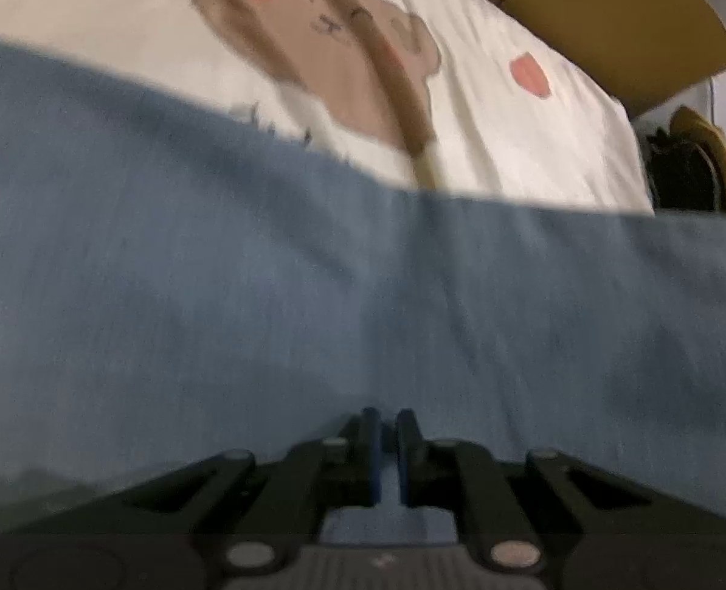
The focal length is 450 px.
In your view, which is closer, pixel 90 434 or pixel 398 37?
pixel 90 434

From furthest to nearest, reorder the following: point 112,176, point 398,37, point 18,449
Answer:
1. point 398,37
2. point 112,176
3. point 18,449

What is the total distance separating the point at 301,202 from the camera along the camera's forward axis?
0.169 metres

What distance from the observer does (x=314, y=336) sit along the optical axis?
0.161 m

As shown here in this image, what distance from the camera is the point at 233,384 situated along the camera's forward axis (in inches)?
5.48

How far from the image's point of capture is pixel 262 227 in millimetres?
162

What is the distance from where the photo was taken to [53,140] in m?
0.129

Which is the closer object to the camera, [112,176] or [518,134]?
[112,176]

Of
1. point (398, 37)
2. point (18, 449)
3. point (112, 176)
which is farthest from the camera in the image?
point (398, 37)

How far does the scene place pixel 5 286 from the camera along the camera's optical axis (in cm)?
11.0

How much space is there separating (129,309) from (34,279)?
1.38 inches

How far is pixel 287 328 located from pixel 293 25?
161 mm

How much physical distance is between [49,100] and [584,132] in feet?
1.324

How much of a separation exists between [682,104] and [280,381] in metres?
0.525

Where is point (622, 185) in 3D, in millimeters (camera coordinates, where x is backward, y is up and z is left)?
(-373, 107, -246)

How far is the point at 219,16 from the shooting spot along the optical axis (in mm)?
185

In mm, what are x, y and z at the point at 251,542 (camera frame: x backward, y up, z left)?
(-65, -40, 19)

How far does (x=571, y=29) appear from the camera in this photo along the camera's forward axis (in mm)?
387

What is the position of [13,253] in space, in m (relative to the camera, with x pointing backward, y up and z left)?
(-0.114, 0.015, 0.114)

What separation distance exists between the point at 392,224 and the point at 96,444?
0.139m

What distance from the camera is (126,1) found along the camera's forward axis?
16.0 centimetres

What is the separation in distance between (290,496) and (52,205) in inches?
4.86

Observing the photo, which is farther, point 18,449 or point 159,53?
point 159,53
